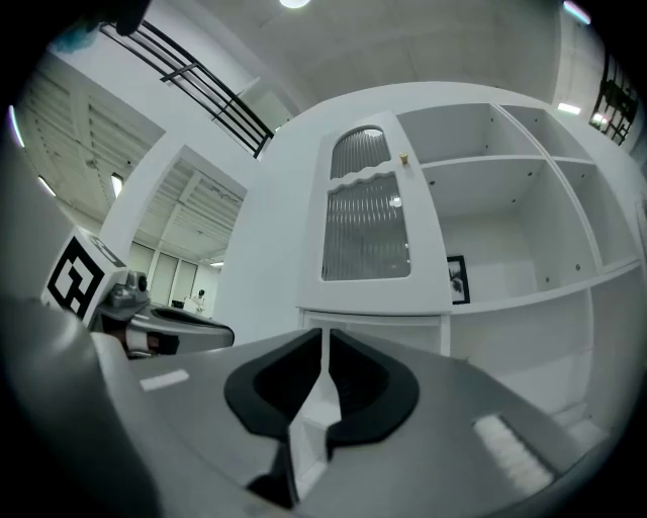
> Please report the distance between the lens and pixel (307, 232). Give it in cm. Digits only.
38.1
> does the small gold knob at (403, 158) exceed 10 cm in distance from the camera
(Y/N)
Y
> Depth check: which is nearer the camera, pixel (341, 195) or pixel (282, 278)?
pixel (341, 195)
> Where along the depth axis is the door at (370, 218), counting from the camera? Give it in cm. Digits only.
31.1
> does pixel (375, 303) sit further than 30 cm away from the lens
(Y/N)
N
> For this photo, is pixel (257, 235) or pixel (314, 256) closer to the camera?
pixel (314, 256)
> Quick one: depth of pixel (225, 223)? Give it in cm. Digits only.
245.2
